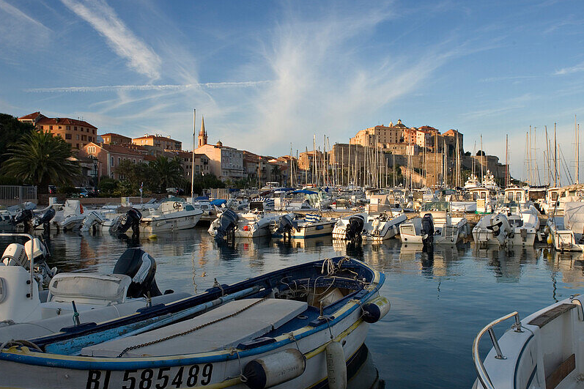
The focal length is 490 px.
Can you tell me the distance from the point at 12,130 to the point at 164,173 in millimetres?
22232

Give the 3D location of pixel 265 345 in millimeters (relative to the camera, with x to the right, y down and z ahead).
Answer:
(-320, 1888, 6118)

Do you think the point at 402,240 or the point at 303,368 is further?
the point at 402,240

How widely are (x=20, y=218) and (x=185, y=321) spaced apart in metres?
37.3

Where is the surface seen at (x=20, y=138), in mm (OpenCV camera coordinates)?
(-34918, -7248, 65996)

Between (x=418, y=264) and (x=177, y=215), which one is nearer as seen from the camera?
(x=418, y=264)

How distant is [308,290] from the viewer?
10405 mm

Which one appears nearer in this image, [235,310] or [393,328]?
[235,310]

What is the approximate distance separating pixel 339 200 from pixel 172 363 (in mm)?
48245

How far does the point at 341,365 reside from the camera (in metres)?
7.07

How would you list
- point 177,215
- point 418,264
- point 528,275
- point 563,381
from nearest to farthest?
point 563,381
point 528,275
point 418,264
point 177,215

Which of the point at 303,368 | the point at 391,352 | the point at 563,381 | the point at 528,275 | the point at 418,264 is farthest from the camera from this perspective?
the point at 418,264

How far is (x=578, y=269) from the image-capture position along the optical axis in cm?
2002

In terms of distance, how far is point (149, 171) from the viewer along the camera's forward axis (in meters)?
67.9

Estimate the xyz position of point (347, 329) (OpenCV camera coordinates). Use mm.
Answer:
(918, 2207, 7907)

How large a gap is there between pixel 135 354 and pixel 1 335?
2.43 m

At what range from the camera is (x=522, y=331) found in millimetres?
4947

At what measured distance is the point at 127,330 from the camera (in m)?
6.96

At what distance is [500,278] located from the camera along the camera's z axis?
58.6 feet

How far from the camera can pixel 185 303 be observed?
8.35 meters

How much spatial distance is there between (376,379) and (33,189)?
57168mm

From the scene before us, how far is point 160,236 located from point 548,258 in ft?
87.7

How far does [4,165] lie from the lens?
51.9 metres
